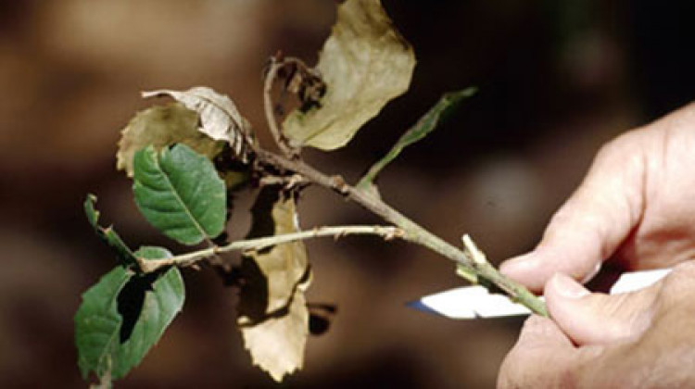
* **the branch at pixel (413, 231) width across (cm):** 0.5
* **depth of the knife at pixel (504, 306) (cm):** 45.1
